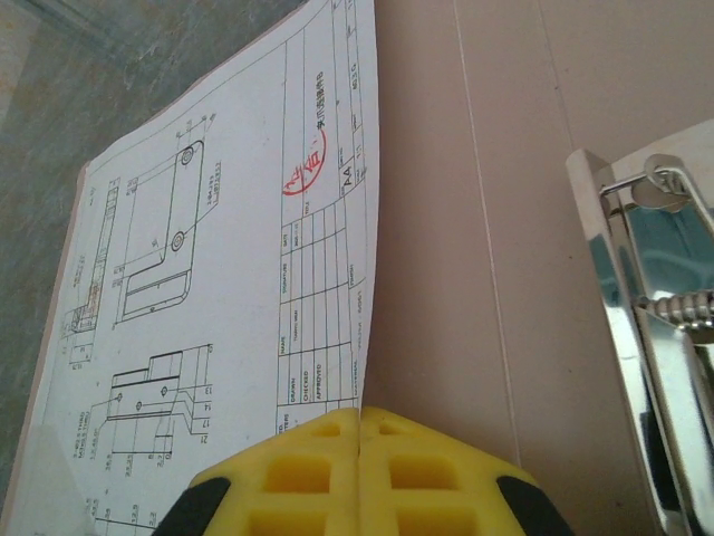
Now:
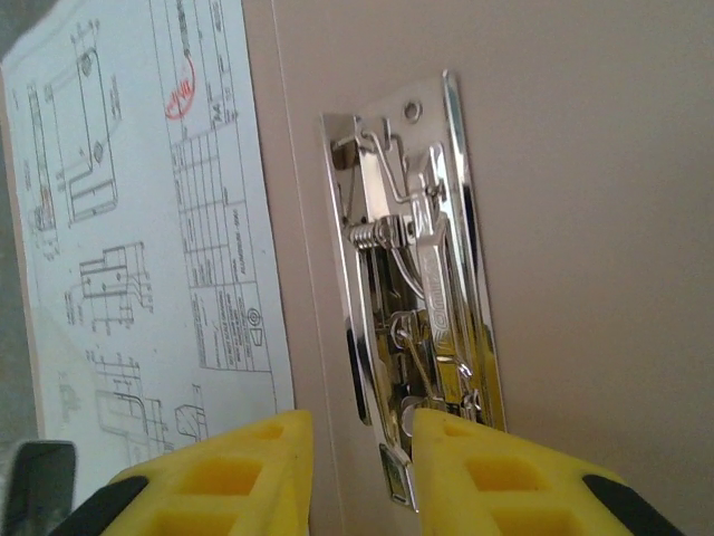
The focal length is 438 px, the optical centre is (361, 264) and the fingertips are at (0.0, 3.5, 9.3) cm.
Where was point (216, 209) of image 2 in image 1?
[340, 294]
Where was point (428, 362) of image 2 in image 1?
out of view
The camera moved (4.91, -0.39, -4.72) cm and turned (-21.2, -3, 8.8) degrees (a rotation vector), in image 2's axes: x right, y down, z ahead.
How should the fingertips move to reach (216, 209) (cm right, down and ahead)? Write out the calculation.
Match in image 1: (340, 294)
Lens distortion: small
With the camera's turn undone = (340, 294) rotated by (21.2, 3, -8.8) degrees = (355, 130)
Parallax in x = 355 - 216 = 139 px
Pixels from centre = 355 - 361 = -6 px
Depth = (focal length · move right - pixels from centre · move ahead) / parallax = (438 · 4.91 - (-6) · (-4.72)) / 139 = (2150.58 - 28.32) / 139 = 2122.26 / 139 = 15.3 cm
Right of the camera = (x - centre x) · depth / focal length = (216 - 361) · 15.3 / 438 = -5.1 cm
Down from the camera = (y - centre y) · depth / focal length = (209 - 264) · 15.3 / 438 = -1.9 cm
Offset = (right, down, depth) - fingertips = (-5.1, -1.9, 15.3) - (0.0, 3.5, 9.3) = (-5.1, -5.4, 6.0) cm
Is that point where the fingertips would close? no
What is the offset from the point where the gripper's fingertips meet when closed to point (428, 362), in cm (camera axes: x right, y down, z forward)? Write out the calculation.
Match in image 1: out of view, so can't triangulate
Estimated depth ≈ 10.6 cm
Right of the camera = (x - centre x) · depth / focal length = (428 - 361) · 10.6 / 438 = 1.6 cm
Down from the camera = (y - centre y) · depth / focal length = (362 - 264) · 10.6 / 438 = 2.4 cm
Offset = (right, down, depth) - fingertips = (1.6, 2.4, 10.6) - (0.0, 3.5, 9.3) = (1.6, -1.1, 1.3) cm
Is that point where the fingertips would close? no
